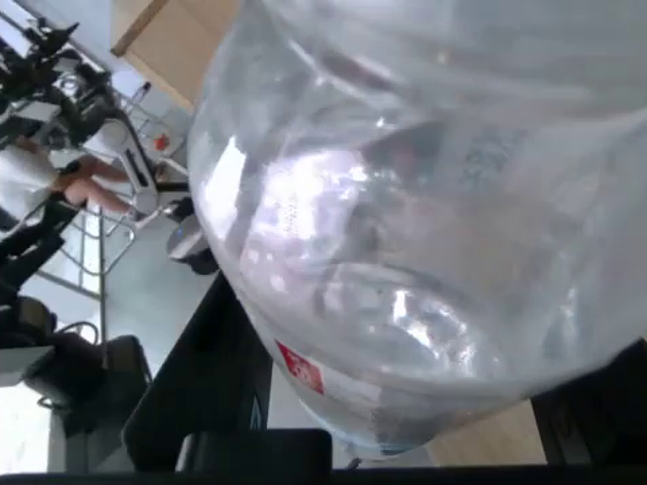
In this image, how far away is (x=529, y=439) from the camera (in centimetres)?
30.4

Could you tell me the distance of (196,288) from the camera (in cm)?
216.1

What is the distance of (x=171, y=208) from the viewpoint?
7.348ft

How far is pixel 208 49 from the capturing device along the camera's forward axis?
2.590 feet

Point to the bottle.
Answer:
[456,229]

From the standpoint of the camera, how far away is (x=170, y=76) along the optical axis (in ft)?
2.630

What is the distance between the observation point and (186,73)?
2.649 ft

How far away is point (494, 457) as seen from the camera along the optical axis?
312 millimetres

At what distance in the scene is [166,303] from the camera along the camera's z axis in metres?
2.261
